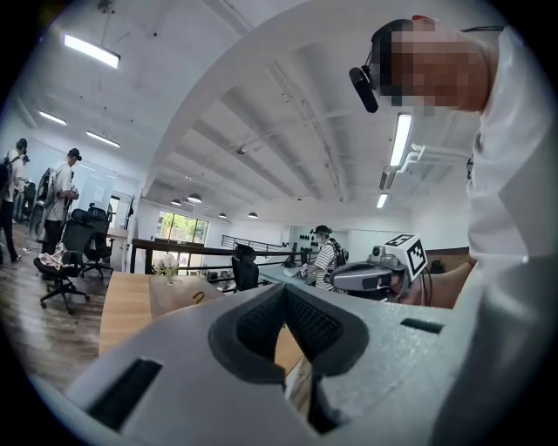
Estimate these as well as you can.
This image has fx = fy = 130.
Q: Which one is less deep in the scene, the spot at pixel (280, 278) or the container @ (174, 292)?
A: the container @ (174, 292)
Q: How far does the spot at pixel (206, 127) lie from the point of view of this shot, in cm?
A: 272.3 centimetres
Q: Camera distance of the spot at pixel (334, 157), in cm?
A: 289.2 centimetres
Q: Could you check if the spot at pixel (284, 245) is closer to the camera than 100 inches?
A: nope
